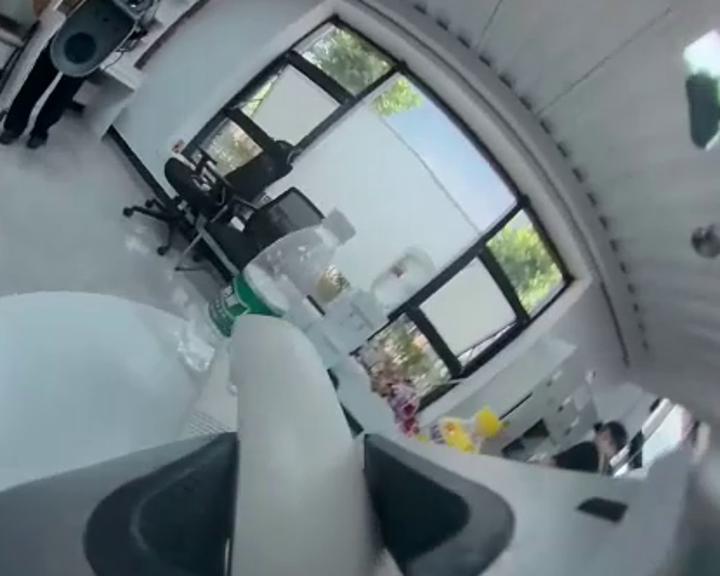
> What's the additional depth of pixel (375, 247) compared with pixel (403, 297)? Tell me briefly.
1.6 feet, approximately.
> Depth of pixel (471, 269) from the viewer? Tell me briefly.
8.2 feet or so.
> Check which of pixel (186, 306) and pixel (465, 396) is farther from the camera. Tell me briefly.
Pixel (465, 396) sits farther back.
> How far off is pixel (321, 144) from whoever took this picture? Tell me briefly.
7.5 feet.
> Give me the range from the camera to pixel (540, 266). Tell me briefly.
It's 8.2 feet away.
